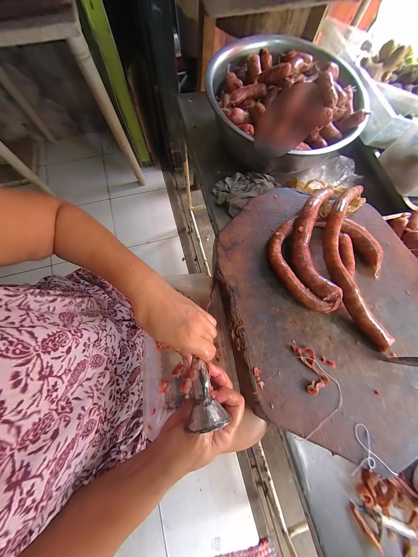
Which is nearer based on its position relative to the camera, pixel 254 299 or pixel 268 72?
pixel 254 299

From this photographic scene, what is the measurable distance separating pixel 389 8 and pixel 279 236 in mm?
1682

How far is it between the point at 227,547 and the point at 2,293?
132.8 cm

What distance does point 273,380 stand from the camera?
0.265 metres

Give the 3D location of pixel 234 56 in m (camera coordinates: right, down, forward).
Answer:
(0.064, -0.562, 0.445)

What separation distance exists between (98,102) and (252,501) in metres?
1.939

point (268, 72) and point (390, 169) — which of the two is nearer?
point (268, 72)

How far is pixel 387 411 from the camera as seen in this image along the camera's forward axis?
265 mm

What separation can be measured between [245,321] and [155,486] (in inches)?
8.62

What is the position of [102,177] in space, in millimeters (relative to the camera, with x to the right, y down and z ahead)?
(-761, -727, 1259)

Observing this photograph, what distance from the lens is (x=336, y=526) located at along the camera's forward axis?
293 mm

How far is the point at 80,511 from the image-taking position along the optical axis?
203 millimetres

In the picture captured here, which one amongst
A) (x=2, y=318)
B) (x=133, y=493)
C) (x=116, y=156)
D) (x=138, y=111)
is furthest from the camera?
(x=116, y=156)

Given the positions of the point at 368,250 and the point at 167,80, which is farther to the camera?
the point at 167,80

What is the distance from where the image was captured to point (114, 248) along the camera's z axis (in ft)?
0.848

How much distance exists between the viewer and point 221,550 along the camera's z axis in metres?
0.758

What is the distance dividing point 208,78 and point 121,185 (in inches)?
41.32

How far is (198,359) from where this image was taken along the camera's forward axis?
0.234 meters

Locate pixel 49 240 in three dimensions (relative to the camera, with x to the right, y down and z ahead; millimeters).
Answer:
(-224, -54, 247)

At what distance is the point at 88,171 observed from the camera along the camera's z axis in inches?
50.23

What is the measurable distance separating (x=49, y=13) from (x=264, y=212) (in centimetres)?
93.4

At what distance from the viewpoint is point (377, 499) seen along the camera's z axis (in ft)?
0.989

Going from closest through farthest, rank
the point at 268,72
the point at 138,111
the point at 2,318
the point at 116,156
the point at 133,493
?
the point at 2,318, the point at 133,493, the point at 268,72, the point at 138,111, the point at 116,156
